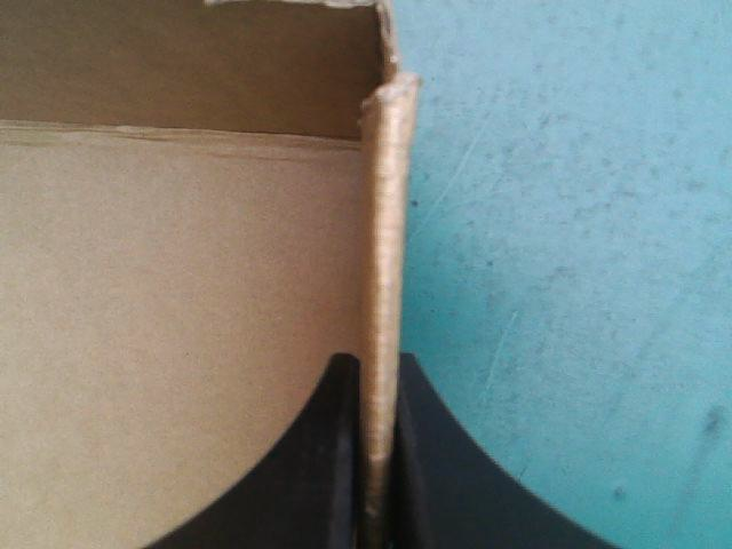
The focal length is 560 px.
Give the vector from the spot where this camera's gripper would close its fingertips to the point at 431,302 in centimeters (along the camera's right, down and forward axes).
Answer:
(2.0, -1.5, 5.5)

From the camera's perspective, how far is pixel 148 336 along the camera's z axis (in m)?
0.180

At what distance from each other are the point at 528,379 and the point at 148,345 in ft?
0.397

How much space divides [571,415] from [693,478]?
0.043 m

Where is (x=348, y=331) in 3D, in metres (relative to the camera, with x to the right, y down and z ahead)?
(-0.005, 0.026, 0.175)

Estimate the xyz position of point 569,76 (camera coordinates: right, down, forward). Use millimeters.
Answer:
(60, -51, 167)

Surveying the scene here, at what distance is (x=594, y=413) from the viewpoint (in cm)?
17.9

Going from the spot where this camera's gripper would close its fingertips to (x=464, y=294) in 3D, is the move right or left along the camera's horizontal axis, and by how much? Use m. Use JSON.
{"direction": "right", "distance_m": 0.030}

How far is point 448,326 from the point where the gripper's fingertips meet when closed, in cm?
6.2

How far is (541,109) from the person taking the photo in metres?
0.169

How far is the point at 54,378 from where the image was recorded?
7.28 inches

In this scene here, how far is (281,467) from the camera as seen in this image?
0.077 m

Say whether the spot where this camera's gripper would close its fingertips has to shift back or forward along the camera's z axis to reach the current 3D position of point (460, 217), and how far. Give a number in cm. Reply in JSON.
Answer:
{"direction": "forward", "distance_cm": 5.2}

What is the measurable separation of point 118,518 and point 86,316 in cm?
6.9

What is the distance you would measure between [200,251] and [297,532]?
125 mm

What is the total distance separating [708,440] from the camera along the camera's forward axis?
0.178 metres

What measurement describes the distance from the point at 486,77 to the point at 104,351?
0.147 metres

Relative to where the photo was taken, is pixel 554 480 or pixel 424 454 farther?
pixel 554 480

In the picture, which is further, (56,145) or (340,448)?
(56,145)

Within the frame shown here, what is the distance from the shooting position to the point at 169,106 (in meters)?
0.150

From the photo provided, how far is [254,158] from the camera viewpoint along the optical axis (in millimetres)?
169

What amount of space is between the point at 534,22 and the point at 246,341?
129 millimetres

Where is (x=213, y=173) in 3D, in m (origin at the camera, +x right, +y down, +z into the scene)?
(-0.046, -0.023, 0.171)

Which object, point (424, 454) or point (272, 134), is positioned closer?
point (424, 454)

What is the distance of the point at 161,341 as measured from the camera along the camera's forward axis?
0.180 meters
